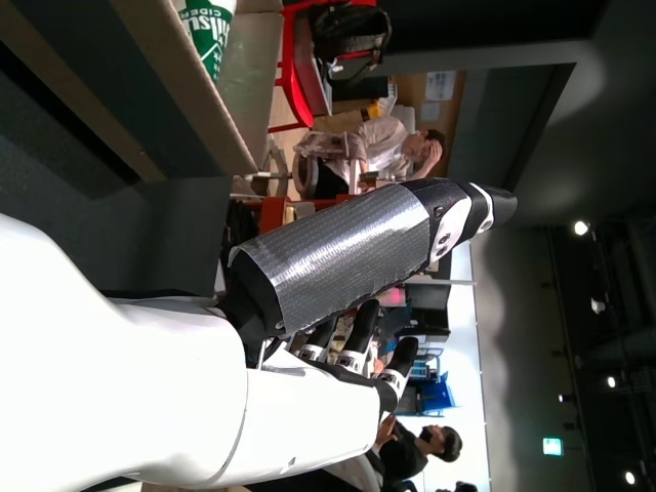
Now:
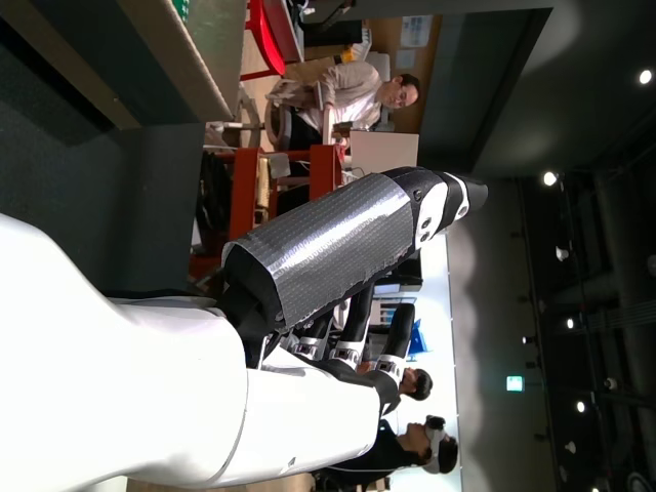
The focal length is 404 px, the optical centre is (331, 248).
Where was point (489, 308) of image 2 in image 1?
[521, 361]
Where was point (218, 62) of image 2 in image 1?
[247, 116]
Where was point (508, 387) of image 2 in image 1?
[545, 451]
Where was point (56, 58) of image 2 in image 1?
[87, 115]
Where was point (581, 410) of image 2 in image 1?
[631, 482]
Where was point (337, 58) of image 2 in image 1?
[364, 112]
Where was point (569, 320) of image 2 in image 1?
[610, 378]
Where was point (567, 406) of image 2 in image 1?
[613, 475]
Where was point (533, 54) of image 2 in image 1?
[558, 106]
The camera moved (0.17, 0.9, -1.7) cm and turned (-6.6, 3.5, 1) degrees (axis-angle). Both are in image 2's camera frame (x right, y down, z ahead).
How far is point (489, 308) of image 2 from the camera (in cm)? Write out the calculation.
In image 1: (521, 361)
Lens distortion: small
Without the rotation = (521, 361) rotated by (6.6, -3.5, -1) degrees = (489, 307)
Disparity in y = 307 − 308 = -1 px, too small to triangulate
Estimated depth ≈ 508.3 cm
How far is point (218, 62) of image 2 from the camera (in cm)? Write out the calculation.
In image 1: (247, 116)
Lens distortion: small
Without the rotation = (247, 116) rotated by (6.6, -3.5, -1) degrees = (213, 62)
Disparity in x = 213 − 218 = -5 px, too small to triangulate
Estimated depth ≈ 32.0 cm
